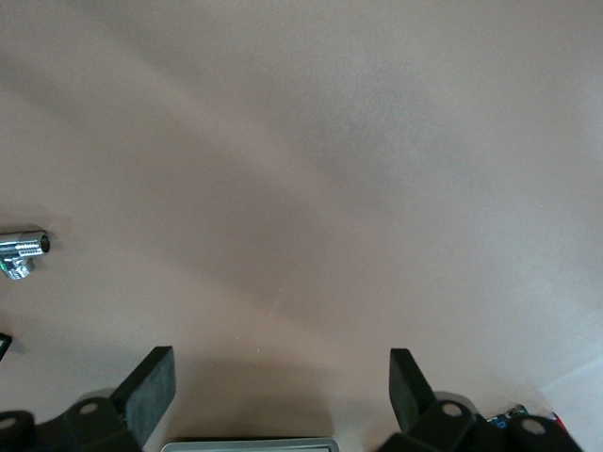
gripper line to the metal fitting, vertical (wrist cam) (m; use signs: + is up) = 0.039
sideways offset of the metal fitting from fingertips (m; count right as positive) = -0.209
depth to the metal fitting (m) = 0.279
